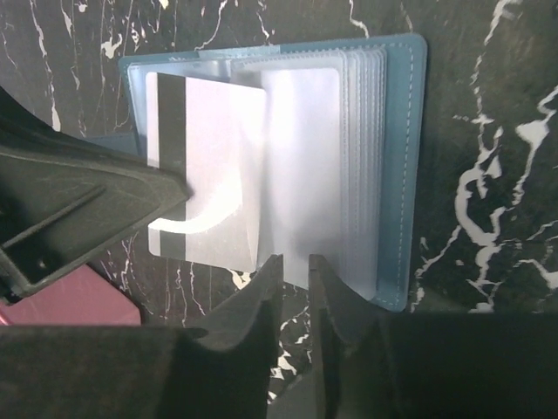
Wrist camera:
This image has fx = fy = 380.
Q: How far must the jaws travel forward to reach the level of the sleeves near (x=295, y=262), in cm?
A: 0.7 cm in the pointing direction.
